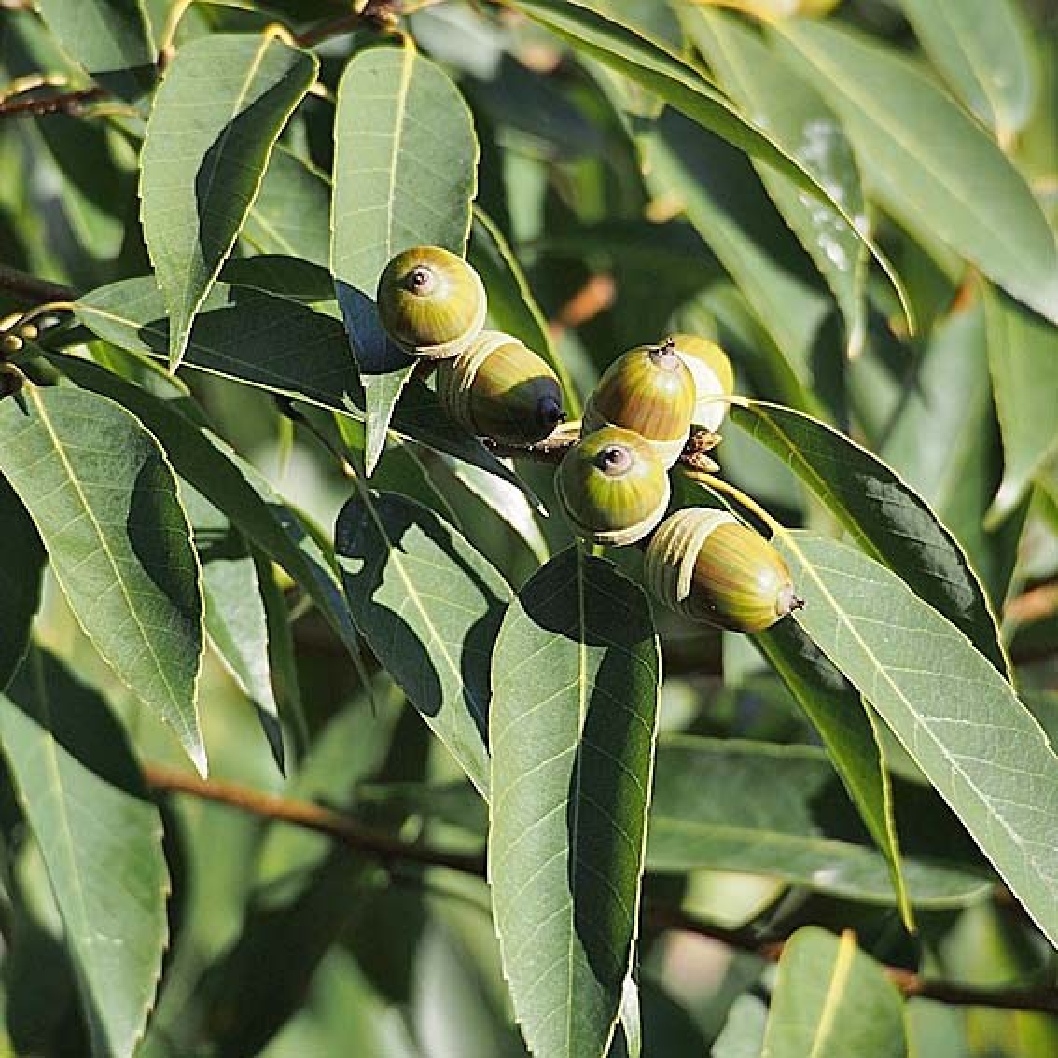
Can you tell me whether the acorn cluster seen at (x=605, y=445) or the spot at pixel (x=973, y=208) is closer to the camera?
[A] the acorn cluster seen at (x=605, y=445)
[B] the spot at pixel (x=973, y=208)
A
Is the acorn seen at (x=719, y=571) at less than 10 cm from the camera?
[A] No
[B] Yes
A
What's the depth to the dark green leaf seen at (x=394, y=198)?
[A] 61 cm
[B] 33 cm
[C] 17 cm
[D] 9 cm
B
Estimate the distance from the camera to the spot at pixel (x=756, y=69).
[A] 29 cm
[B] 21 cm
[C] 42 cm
C
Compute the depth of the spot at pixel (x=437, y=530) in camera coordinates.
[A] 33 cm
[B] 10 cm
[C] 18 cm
A
